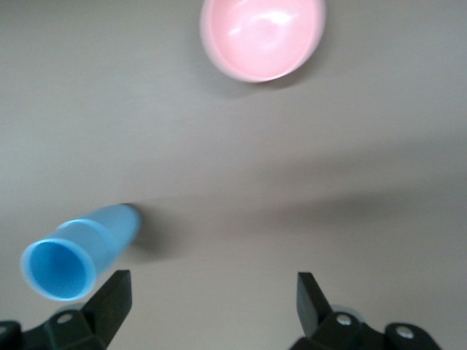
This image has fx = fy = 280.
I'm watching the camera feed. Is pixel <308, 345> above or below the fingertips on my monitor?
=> below
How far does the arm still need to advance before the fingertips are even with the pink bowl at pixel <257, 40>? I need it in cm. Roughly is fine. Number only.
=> 24
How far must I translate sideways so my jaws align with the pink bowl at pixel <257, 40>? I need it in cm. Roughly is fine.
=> right by 4
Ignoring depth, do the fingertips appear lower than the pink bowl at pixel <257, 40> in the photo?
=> yes
